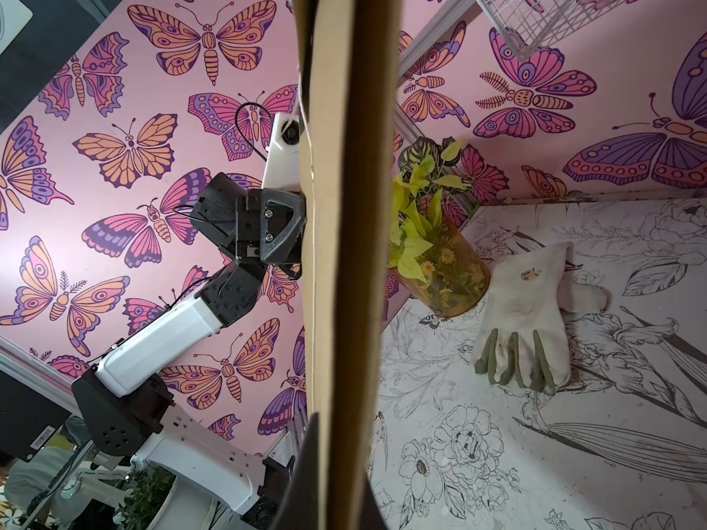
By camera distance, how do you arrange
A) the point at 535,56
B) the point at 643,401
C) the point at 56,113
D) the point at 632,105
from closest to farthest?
1. the point at 643,401
2. the point at 632,105
3. the point at 535,56
4. the point at 56,113

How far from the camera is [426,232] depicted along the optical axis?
0.587m

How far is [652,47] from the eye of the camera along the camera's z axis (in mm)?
384

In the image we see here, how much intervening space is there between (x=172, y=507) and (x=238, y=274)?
76.8cm

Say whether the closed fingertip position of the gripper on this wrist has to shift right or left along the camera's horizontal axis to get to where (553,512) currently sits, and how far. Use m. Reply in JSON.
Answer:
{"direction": "right", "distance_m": 0.219}

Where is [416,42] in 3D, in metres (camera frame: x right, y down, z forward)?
(0.112, -0.378, 0.548)

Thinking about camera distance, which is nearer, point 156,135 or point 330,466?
point 330,466

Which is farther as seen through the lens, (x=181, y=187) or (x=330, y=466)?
(x=181, y=187)

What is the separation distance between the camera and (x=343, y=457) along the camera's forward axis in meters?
0.069

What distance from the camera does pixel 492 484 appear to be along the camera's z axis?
0.398m

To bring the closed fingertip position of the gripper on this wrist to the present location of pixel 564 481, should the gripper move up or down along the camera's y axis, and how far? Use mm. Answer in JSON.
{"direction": "down", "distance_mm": 172}

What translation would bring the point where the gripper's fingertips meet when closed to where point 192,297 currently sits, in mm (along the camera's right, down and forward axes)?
(-197, -11, 267)

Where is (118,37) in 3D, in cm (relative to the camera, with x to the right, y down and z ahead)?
(-52.2, -47.0, 60.7)

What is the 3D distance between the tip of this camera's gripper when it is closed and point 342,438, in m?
0.030

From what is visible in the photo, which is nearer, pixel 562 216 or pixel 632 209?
pixel 632 209

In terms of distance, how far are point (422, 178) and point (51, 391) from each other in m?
0.928

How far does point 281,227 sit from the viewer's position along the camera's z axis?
0.278 metres

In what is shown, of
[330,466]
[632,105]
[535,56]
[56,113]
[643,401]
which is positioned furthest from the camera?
[56,113]

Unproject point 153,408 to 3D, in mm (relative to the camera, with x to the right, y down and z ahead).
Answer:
(-299, 199, 422)

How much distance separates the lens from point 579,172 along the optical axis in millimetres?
584

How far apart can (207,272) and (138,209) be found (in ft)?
0.678

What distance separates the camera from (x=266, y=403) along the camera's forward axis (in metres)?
0.815

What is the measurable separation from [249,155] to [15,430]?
873 mm

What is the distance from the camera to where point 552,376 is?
41.9 cm

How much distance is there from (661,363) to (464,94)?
51.0 centimetres

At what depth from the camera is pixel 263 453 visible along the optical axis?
2.749 ft

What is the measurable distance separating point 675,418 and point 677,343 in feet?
0.262
